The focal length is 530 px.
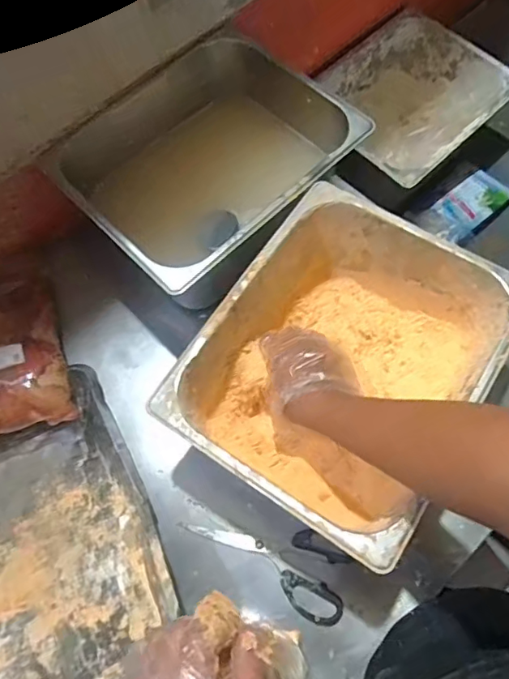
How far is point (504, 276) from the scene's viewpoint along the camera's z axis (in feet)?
1.78

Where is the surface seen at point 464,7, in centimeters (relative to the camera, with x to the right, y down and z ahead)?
(43.4, -68.7, 109.4)

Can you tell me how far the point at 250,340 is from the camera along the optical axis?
0.63 m

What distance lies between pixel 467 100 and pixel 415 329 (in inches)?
20.52

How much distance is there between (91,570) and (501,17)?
50.83 inches

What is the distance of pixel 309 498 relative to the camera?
58.9 centimetres

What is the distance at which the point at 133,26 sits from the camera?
62.0 cm

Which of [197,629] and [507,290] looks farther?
[507,290]

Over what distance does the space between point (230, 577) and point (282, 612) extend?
6.6cm

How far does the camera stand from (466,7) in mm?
1096

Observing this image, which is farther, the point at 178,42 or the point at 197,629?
the point at 178,42

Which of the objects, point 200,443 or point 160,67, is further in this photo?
point 160,67

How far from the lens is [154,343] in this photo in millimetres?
697

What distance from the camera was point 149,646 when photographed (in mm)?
337

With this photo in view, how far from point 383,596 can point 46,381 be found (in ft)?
1.45

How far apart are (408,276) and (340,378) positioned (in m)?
0.16

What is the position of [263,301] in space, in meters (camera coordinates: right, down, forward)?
(0.011, -0.044, 0.603)

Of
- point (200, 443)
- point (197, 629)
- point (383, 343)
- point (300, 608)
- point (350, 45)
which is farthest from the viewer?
point (350, 45)

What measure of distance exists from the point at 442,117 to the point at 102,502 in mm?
865

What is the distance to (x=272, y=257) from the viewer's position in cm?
57.6

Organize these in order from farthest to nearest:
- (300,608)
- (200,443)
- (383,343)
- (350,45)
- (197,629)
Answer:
(350,45)
(383,343)
(300,608)
(200,443)
(197,629)

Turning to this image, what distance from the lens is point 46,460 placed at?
631mm

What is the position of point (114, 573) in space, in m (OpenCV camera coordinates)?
(-0.144, 0.241, 0.544)
